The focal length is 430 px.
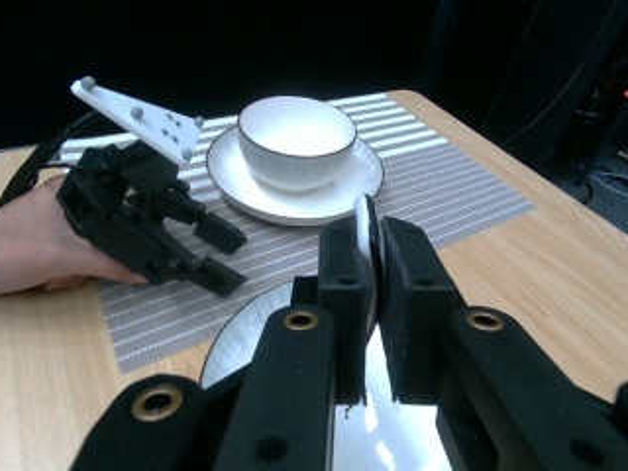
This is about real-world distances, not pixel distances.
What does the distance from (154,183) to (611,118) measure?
1.809 m

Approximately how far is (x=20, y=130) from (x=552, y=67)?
5.090ft

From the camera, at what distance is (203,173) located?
455 millimetres

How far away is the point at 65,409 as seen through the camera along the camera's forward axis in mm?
266

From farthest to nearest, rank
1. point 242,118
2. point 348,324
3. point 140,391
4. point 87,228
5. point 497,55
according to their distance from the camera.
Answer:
point 497,55, point 242,118, point 87,228, point 348,324, point 140,391

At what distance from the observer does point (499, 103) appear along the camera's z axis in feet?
4.531

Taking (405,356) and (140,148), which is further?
(140,148)

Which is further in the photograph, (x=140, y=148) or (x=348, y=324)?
(x=140, y=148)

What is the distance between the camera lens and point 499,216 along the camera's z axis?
461 mm

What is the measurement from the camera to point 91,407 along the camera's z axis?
0.268m

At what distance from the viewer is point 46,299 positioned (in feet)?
1.055

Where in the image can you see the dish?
(366, 218)

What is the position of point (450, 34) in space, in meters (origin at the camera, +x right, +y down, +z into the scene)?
(0.458, -0.675, 1.412)

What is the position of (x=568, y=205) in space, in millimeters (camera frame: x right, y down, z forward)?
(301, -36, 494)

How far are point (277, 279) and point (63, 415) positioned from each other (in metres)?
0.172

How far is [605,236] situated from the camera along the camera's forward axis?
456mm

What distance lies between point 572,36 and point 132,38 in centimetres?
123.7

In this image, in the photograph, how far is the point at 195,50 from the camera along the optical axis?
1256 mm
